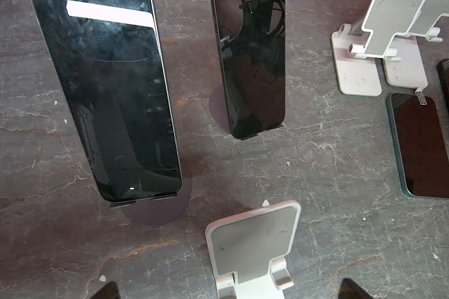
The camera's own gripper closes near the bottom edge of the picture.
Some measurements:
(1) How far are the pincers' tips from the narrower phone near 252,57? Answer in a sentence.
Solution: I estimate 19.8 centimeters.
(2) Determine how far the end effector tips are from the larger phone near 108,87. Answer in a sentence.
Solution: It's 14.6 centimeters.
(3) Which way, and how far, should the hand shift sideways to be centered on the empty white phone stand near 252,267? Tell me briefly.
Solution: Looks like 2.1 centimeters to the right.
(4) How far should the end effector advance along its axis to be level with the empty white phone stand near 252,267? Tell me briefly.
Solution: Approx. 6.8 centimeters.
